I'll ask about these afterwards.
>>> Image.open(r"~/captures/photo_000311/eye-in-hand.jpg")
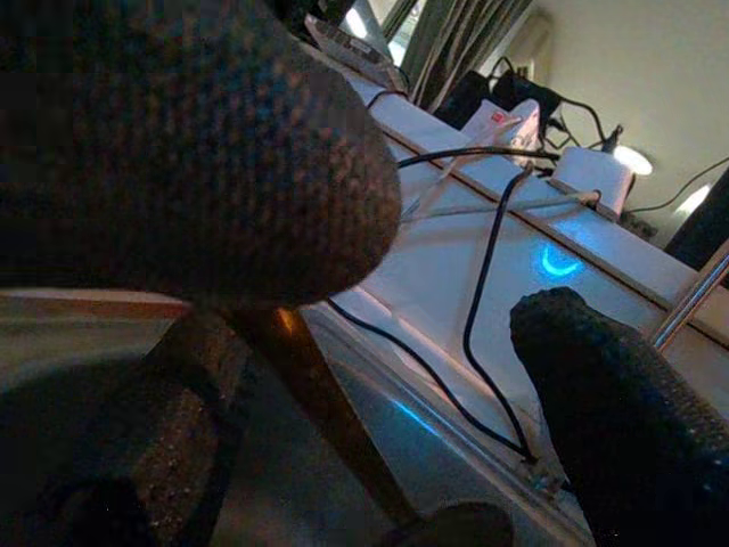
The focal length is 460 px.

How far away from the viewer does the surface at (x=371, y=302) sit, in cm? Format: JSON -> {"estimate_cm": 50.2}
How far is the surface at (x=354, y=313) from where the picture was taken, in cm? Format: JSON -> {"estimate_cm": 49.7}
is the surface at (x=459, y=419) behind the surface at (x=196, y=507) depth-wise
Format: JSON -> {"estimate": true}
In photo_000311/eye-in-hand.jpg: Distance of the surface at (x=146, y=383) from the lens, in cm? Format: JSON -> {"estimate_cm": 6.3}
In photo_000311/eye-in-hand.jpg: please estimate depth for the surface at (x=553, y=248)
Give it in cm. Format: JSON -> {"estimate_cm": 45.0}
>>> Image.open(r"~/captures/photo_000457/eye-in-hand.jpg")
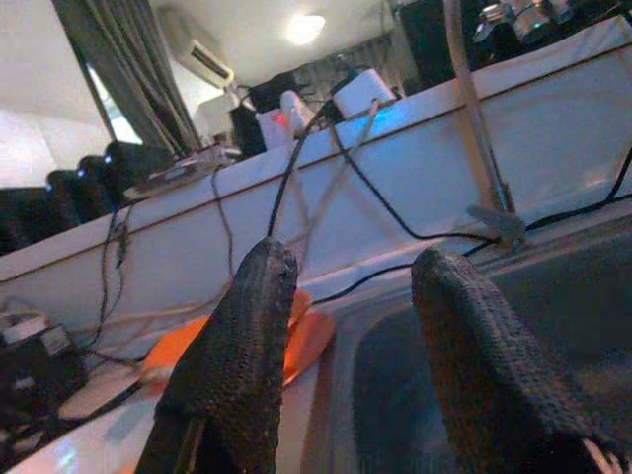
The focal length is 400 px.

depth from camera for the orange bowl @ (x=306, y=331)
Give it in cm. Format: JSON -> {"estimate_cm": 43.8}
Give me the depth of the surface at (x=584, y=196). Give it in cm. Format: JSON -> {"estimate_cm": 53.5}
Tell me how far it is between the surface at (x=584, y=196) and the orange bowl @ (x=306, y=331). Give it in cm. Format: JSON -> {"estimate_cm": 41.9}
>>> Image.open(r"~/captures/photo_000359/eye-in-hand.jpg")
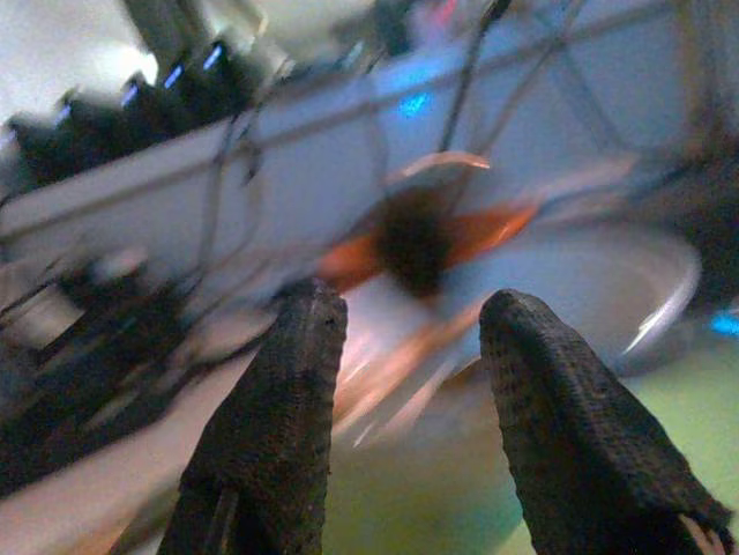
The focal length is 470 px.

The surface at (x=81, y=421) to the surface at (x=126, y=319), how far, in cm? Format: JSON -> {"estimate_cm": 19.0}
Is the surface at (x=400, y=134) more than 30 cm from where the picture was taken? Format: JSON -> {"estimate": true}
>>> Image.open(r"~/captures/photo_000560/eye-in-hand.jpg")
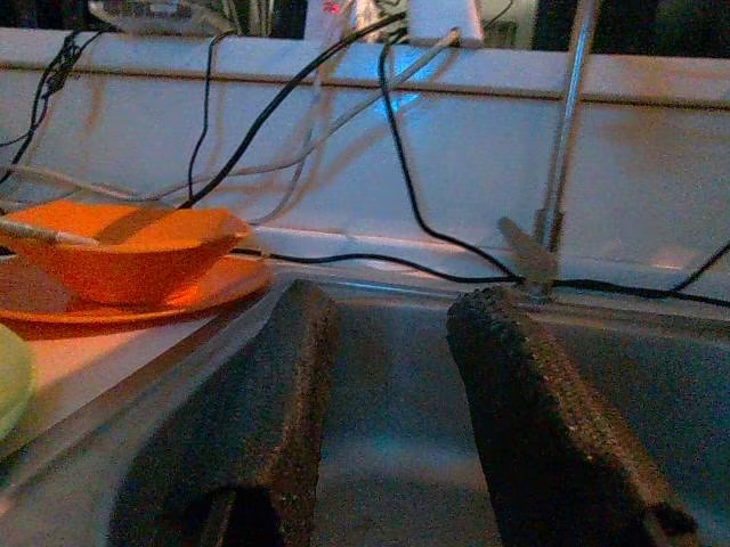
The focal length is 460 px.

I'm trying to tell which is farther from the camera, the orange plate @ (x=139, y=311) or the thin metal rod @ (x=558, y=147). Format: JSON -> {"estimate": "thin metal rod"}
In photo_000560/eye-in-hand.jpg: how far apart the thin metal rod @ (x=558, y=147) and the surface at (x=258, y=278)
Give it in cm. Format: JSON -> {"estimate_cm": 29.2}
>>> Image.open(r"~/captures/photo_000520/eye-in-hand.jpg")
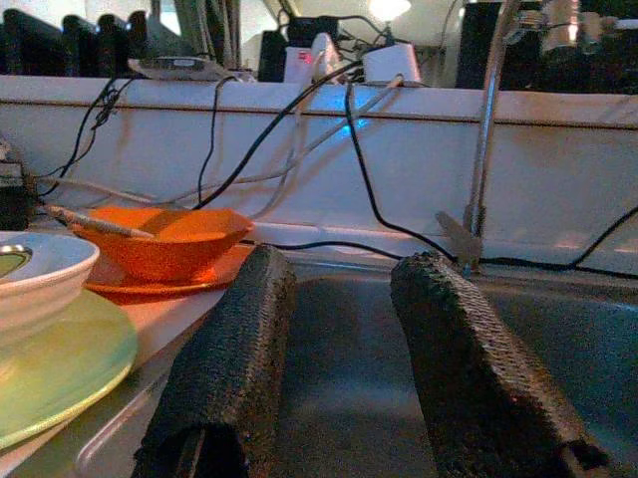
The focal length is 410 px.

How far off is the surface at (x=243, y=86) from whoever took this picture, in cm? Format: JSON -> {"estimate_cm": 55.0}
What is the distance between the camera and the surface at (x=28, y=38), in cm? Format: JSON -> {"estimate_cm": 65.1}
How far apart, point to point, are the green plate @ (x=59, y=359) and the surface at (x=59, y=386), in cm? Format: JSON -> {"estimate_cm": 3.1}
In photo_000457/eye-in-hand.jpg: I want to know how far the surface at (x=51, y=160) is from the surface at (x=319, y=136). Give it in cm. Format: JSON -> {"estimate_cm": 83.1}
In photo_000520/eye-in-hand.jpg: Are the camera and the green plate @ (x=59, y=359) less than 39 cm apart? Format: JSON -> {"estimate": true}
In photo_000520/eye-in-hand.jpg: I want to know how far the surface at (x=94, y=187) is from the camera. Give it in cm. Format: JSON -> {"estimate_cm": 61.5}
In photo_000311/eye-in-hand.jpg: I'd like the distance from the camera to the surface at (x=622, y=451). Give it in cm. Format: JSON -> {"estimate_cm": 6.5}
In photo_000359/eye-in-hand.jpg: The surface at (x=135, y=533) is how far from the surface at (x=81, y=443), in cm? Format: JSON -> {"estimate_cm": 14.0}
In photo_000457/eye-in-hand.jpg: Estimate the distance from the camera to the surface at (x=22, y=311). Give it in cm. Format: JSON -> {"estimate_cm": 65.1}
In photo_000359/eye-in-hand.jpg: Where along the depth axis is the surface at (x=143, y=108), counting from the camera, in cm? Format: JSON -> {"estimate_cm": 61.7}
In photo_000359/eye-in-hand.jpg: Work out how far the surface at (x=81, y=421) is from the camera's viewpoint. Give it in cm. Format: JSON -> {"estimate_cm": 34.4}
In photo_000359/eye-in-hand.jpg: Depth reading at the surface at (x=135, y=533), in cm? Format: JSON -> {"estimate_cm": 23.7}
